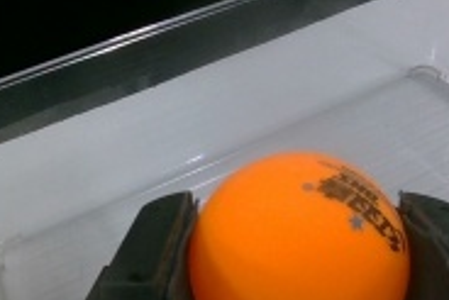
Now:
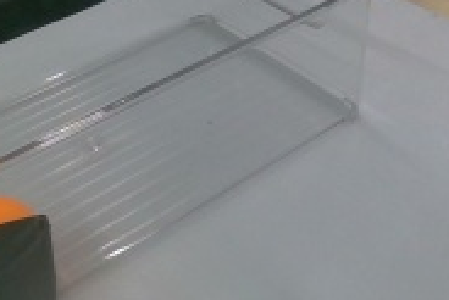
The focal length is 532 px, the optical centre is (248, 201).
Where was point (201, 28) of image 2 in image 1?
[424, 83]
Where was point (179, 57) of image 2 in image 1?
[400, 119]
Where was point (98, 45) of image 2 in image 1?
[304, 96]
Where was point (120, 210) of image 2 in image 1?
out of view
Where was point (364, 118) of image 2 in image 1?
out of view
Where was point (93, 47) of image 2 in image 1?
[298, 99]
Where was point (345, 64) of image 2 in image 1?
out of view
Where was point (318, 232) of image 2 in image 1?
out of view
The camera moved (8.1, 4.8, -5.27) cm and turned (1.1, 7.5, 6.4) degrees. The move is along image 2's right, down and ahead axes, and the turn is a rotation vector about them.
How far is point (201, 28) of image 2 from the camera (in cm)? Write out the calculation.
Match in image 1: (424, 83)
Lens distortion: small
Corrected for the turn = (424, 83) rotated by (-1.1, -7.5, -6.4) degrees = (336, 83)
Disparity in x = 336 - 201 = 135 px
Pixels from centre = 336 - 248 = 88 px
Depth = (focal length * move right - pixels from centre * move ahead) / disparity = (532 * 8.1 - 88 * (-5.27)) / 135 = (4309.2 - (-463.76)) / 135 = 4772.96 / 135 = 35.4 cm
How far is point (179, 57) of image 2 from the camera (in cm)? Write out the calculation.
Match in image 1: (400, 119)
Lens distortion: small
Corrected for the turn = (400, 119) rotated by (-1.1, -7.5, -6.4) degrees = (318, 119)
Disparity in x = 318 - 179 = 139 px
Pixels from centre = 318 - 248 = 70 px
Depth = (focal length * move right - pixels from centre * move ahead) / disparity = (532 * 8.1 - 70 * (-5.27)) / 139 = (4309.2 - (-368.9)) / 139 = 4678.1 / 139 = 33.7 cm
